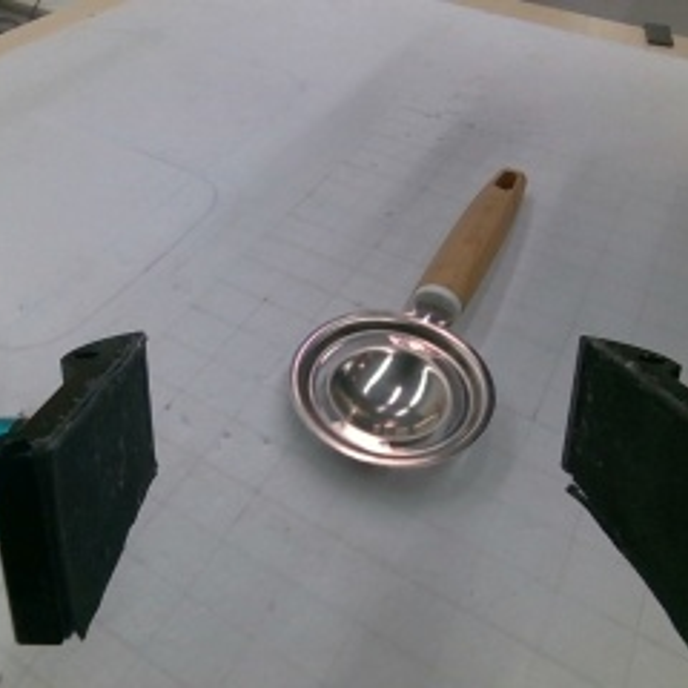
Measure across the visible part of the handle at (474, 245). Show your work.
Real size ≈ 2.1 cm
Edges: (450, 230), (492, 256)
Apparent size = √((492 − 450)² + (256 − 230)²) = 49 px
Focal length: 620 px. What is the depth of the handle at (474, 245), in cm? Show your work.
Depth = focal length × real size / apparent size = 620 × 2.1 / 49 = 26.6 cm
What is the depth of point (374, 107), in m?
0.39
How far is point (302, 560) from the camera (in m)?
0.19
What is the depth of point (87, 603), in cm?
7.8
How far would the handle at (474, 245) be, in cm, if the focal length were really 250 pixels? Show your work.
Depth = focal length × real size / apparent size = 250 × 2.1 / 49 = 10.7 cm
